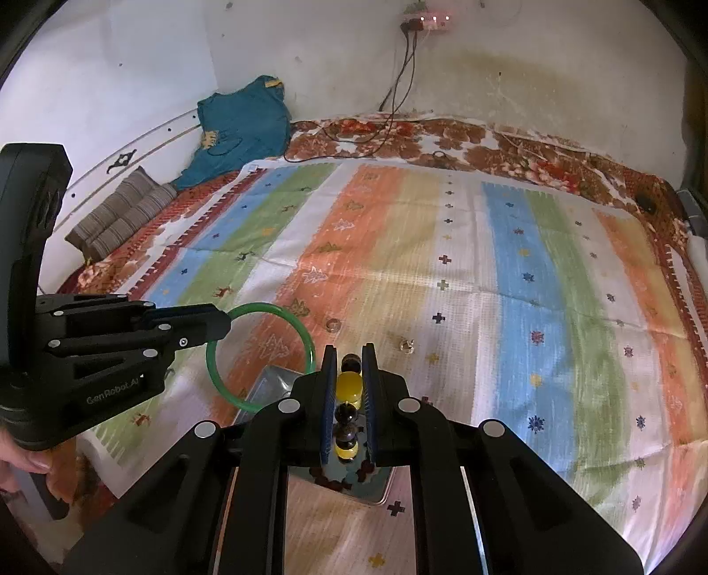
* **spatial distance point <365, 329> to the box at pixel <266, 385> (m):** 0.147
* **viewer distance to the box at pixel <266, 385> (m):** 0.238
* **point <254, 256> range from camera (m):** 0.454
* **point <190, 355> observed depth (m):** 0.317
* **real distance point <190, 355> to point <314, 511> (m):** 0.255
* **point <365, 329> z distance from camera (m):** 0.339
* **point <140, 369> camera range (m):** 0.078
* **depth at point <314, 511> (m):** 0.189
